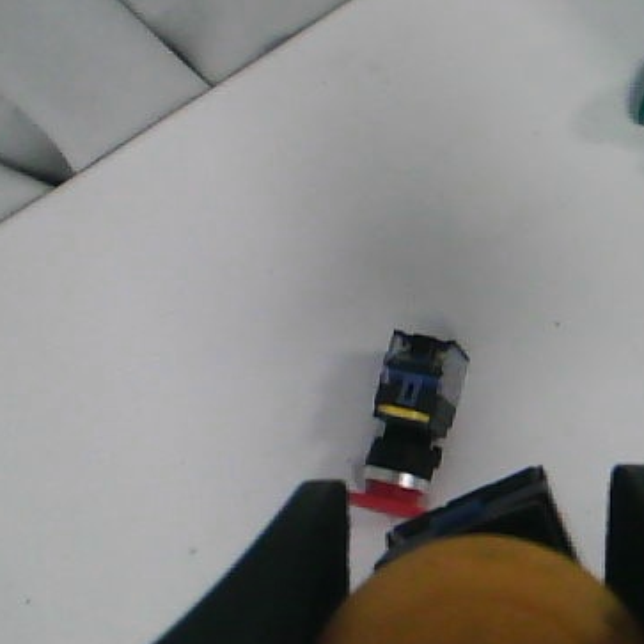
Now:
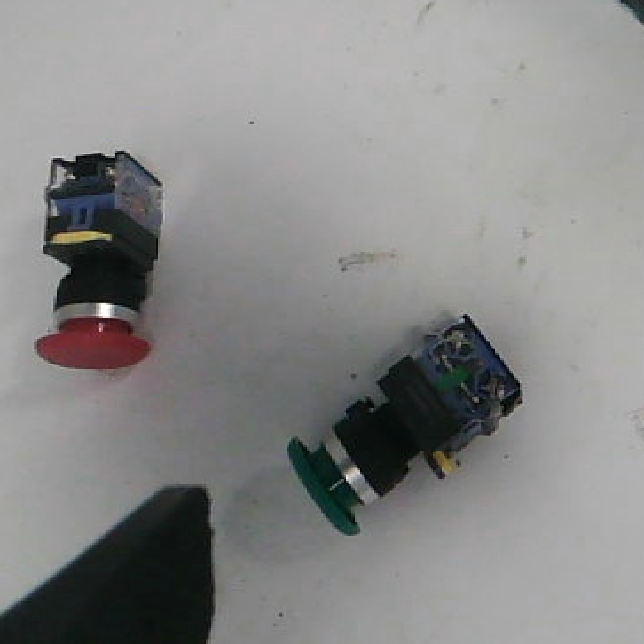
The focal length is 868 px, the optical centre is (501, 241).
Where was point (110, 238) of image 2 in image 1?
[428, 420]
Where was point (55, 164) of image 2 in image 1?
[396, 334]
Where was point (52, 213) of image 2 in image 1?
[385, 380]
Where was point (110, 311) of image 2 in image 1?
[410, 481]
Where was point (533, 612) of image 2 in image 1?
out of view
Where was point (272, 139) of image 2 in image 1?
[573, 345]
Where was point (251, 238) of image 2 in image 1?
[534, 435]
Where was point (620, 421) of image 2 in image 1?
out of view
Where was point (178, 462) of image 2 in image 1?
hidden
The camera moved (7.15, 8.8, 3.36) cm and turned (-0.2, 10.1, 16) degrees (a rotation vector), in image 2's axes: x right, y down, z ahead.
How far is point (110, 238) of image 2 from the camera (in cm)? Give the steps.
Same point in image 1: (428, 420)
Lens distortion: small
Corrected for the turn = (428, 420) rotated by (0.2, -10.1, -16) degrees = (326, 457)
Parallax in y = 457 - 238 = 219 px
Pixels from centre = 457 - 241 = 216 px
Depth = (focal length * move down - pixels from centre * move ahead) / parallax = (868 * 8.8 - 216 * 3.36) / 219 = (7638.4 - 725.76) / 219 = 6912.64 / 219 = 31.6 cm
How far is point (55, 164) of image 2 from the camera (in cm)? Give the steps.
Same point in image 1: (396, 334)
Lens distortion: small
Corrected for the turn = (396, 334) rotated by (0.2, -10.1, -16) degrees = (269, 382)
Parallax in y = 382 - 164 = 218 px
Pixels from centre = 382 - 241 = 141 px
Depth = (focal length * move down - pixels from centre * move ahead) / parallax = (868 * 8.8 - 141 * 3.36) / 218 = (7638.4 - 473.76) / 218 = 7164.64 / 218 = 32.9 cm
